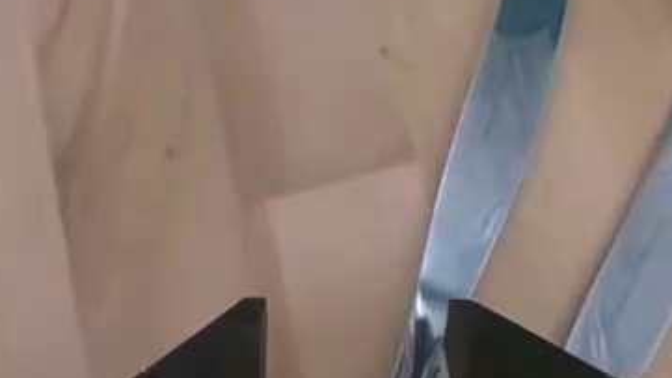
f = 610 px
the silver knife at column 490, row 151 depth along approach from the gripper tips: 5.4 centimetres
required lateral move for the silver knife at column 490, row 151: Right
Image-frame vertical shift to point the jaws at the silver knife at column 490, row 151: Up
